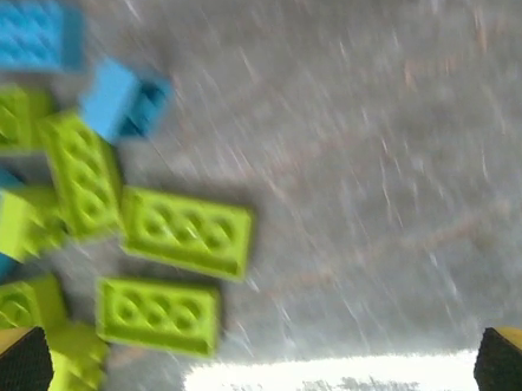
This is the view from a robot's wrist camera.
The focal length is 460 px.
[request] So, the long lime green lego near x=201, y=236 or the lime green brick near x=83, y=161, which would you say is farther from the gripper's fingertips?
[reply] the lime green brick
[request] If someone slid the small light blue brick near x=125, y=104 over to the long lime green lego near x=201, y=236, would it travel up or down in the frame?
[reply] down
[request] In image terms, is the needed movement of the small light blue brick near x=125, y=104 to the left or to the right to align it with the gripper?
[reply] right
